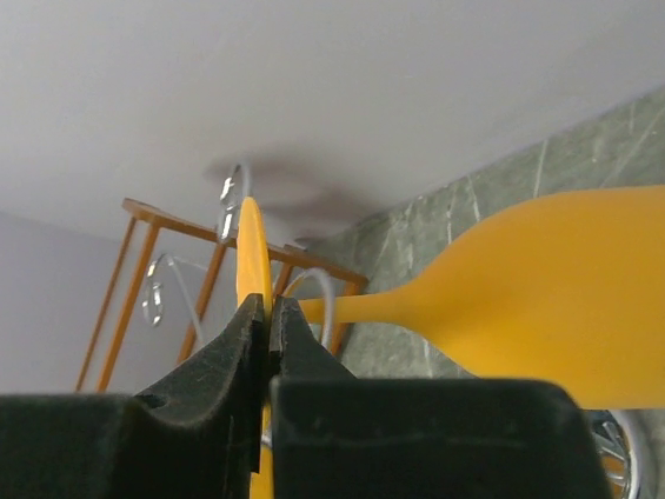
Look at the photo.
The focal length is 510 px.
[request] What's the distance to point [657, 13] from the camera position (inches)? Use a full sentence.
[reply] The depth of point [657, 13] is 15.2 inches.
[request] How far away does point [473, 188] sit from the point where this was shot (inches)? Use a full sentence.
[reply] From the viewpoint of this photo, point [473, 188] is 22.8 inches away.
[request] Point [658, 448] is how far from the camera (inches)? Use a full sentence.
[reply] The camera is separated from point [658, 448] by 15.0 inches.
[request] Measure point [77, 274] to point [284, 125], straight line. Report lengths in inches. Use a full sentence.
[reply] From point [77, 274] to point [284, 125] it is 19.5 inches.
